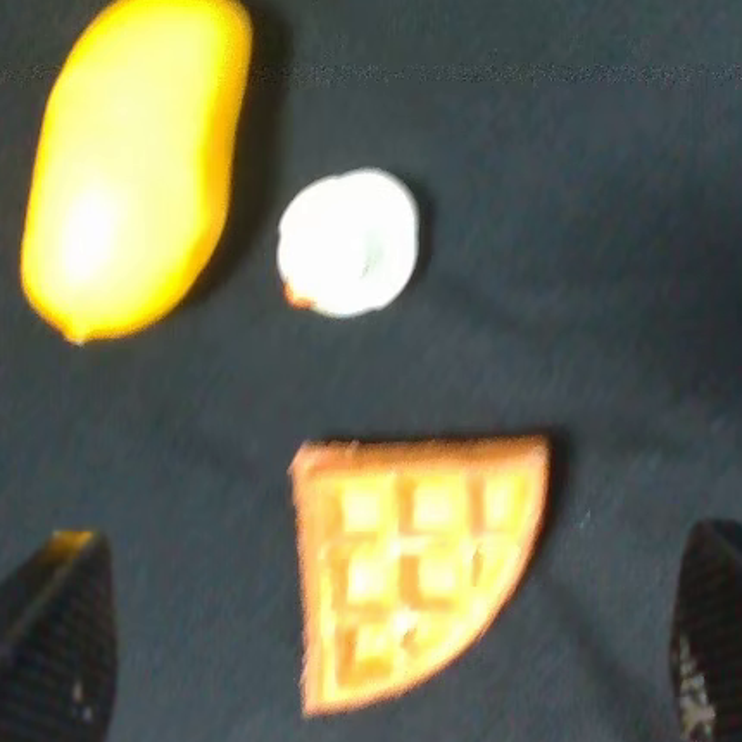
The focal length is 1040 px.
Depth-wise, along the approach, the mango near 137,157 lies in front of the fingers by 21.3 cm.
To center on the mango near 137,157, the arm must translate left.
